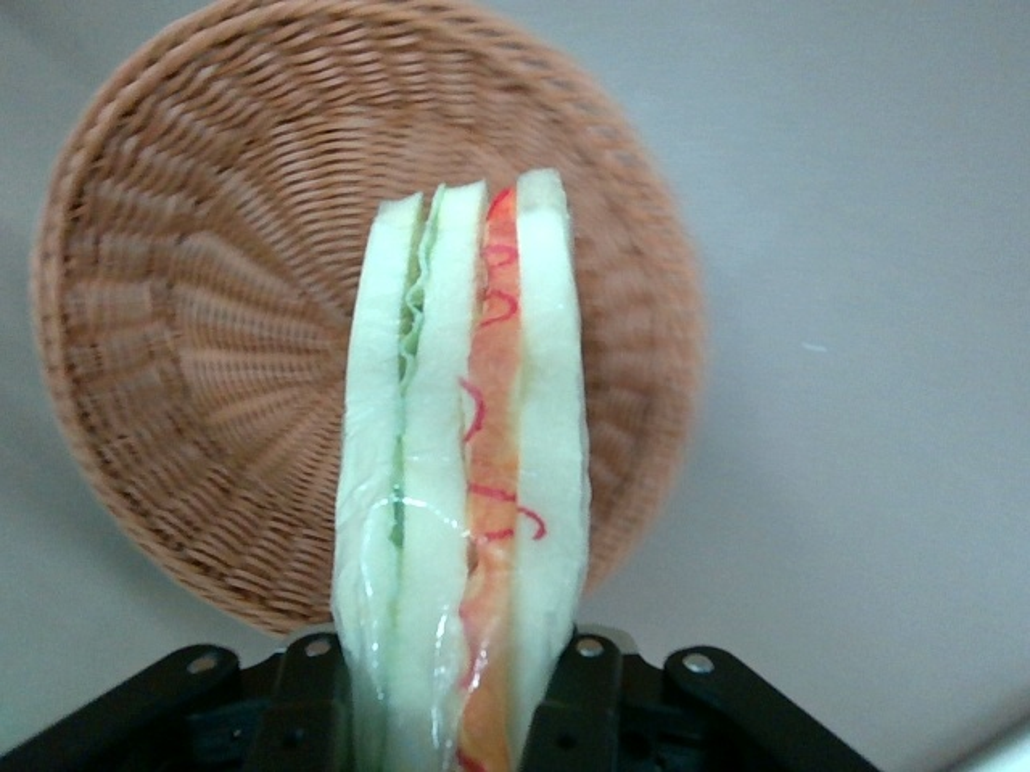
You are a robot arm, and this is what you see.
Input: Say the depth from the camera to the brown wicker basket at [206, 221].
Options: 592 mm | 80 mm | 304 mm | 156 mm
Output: 304 mm
